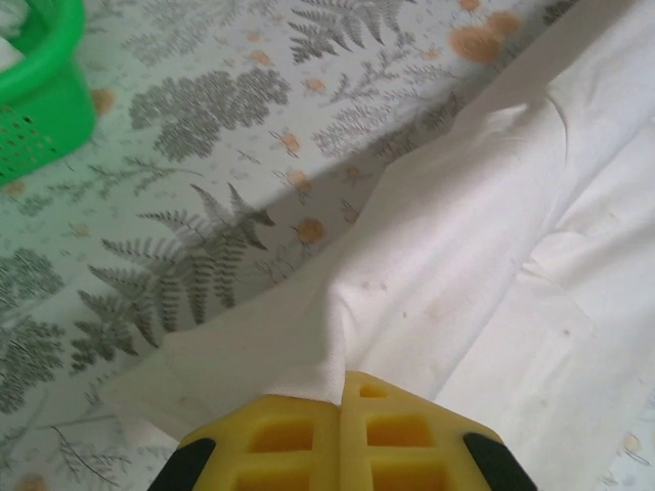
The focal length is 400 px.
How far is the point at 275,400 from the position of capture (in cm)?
7.7

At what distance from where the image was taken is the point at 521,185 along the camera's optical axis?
16.4 centimetres

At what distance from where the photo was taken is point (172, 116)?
321 millimetres

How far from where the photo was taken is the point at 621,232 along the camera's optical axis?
0.281 meters

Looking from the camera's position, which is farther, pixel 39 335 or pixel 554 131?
pixel 39 335

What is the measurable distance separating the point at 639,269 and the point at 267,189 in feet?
0.878

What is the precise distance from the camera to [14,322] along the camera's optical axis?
25.3 cm

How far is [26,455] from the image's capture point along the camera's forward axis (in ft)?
0.732

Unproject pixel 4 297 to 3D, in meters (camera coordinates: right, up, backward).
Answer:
(-0.214, -0.034, -0.259)

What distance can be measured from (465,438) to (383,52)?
355mm

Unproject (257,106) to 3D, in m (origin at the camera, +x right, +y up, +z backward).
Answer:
(-0.060, 0.114, -0.326)

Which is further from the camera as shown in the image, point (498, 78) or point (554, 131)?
point (498, 78)

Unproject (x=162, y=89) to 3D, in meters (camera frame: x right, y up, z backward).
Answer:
(-0.142, 0.132, -0.332)

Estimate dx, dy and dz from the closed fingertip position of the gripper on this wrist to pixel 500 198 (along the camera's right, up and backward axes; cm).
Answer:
(6.6, 5.3, -6.5)

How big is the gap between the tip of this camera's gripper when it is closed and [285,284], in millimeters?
169

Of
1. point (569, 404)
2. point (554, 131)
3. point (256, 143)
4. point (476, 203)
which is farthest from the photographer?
point (256, 143)

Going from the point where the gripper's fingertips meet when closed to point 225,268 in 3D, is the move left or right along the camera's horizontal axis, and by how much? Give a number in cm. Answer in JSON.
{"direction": "left", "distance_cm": 7.3}

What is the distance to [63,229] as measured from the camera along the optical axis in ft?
0.915

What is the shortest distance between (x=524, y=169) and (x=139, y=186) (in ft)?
0.845

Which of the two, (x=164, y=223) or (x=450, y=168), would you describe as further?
(x=164, y=223)

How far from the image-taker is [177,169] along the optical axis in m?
0.301

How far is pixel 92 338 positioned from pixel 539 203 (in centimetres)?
26.4

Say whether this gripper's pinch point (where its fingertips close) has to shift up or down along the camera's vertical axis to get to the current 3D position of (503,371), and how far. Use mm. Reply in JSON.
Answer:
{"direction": "down", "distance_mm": 43}

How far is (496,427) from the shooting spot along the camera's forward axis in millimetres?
232

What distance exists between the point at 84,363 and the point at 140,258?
0.241 feet

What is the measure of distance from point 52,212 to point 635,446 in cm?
40.6

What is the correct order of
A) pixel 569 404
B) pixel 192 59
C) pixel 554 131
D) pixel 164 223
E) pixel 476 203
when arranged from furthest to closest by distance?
pixel 192 59 > pixel 164 223 > pixel 569 404 > pixel 554 131 > pixel 476 203
